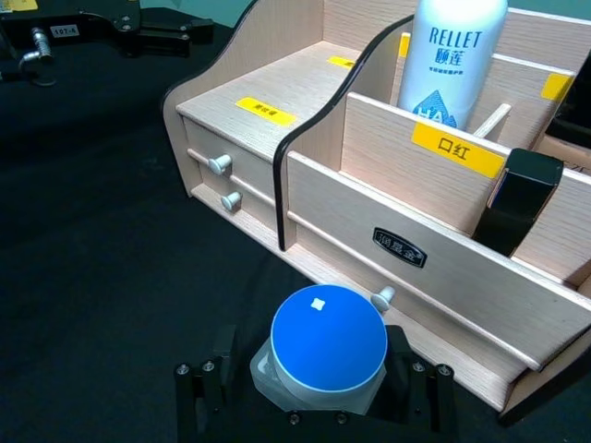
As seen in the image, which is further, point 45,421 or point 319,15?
point 319,15

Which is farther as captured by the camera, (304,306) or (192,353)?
(192,353)

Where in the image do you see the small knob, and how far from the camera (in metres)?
(380, 297), 0.214 metres

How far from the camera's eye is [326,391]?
150 millimetres

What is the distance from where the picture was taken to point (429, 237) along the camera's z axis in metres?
0.167

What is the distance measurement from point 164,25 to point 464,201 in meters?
0.258

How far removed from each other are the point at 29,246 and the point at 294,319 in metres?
0.235

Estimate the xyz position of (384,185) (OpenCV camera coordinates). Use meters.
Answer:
(0.062, -0.024, 0.247)

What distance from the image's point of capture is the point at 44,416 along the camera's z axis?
0.643ft

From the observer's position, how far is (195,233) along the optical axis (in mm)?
287

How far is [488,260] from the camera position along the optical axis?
0.497 ft

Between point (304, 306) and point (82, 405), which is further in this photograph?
point (82, 405)

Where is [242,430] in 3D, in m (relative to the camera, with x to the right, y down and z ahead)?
(-0.014, 0.058, 0.100)

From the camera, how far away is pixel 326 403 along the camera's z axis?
15.7 cm

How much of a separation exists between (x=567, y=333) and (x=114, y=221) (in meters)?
0.302

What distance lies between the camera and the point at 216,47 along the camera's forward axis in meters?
0.569

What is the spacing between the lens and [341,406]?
0.158 m

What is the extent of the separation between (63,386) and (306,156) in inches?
7.68
